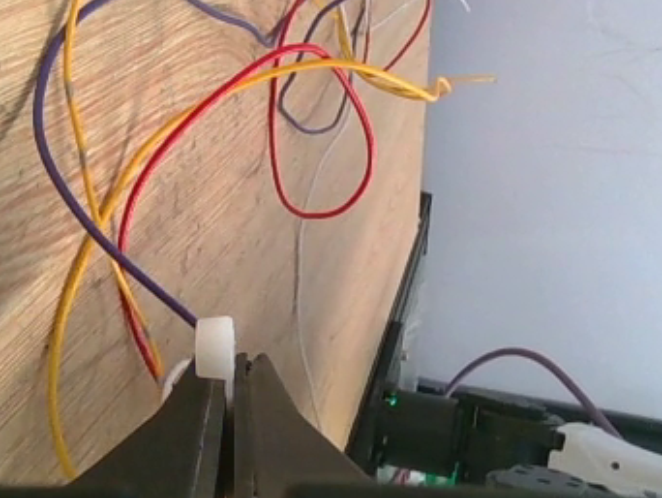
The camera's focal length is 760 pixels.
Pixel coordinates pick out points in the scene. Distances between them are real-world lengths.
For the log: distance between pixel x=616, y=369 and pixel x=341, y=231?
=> roughly 60.8 centimeters
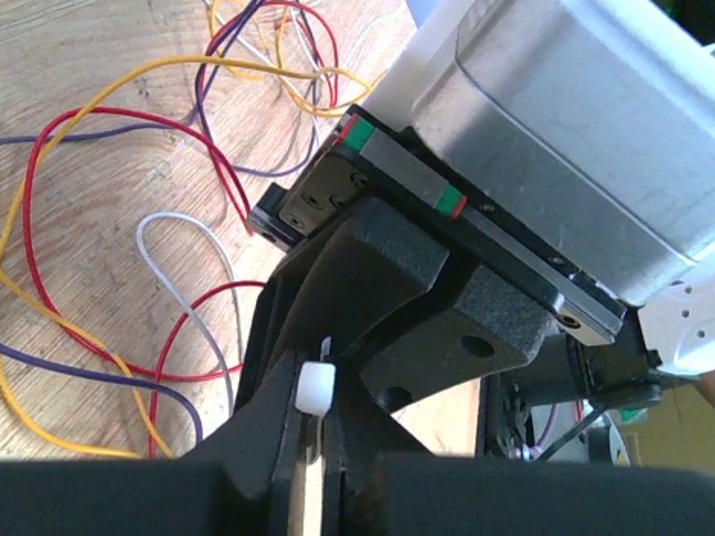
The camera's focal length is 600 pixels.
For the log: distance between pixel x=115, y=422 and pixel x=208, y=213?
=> roughly 10.0 centimeters
